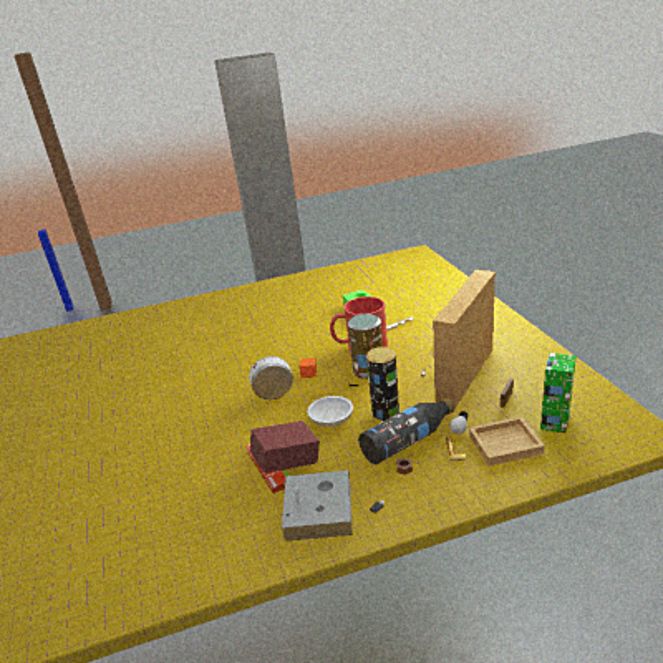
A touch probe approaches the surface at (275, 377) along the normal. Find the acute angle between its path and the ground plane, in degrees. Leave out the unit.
0

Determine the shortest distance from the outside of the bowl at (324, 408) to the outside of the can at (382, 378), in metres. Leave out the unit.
0.034

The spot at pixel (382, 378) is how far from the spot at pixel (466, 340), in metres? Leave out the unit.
0.182

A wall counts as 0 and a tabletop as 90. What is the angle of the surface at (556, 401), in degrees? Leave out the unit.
0

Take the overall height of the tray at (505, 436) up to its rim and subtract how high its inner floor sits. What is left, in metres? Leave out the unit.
0.012

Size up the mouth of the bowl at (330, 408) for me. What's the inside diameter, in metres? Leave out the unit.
0.077

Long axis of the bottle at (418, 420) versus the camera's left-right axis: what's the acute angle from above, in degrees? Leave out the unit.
35

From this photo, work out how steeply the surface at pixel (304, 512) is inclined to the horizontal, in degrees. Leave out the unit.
0

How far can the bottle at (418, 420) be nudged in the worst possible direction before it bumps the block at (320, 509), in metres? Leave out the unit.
0.058

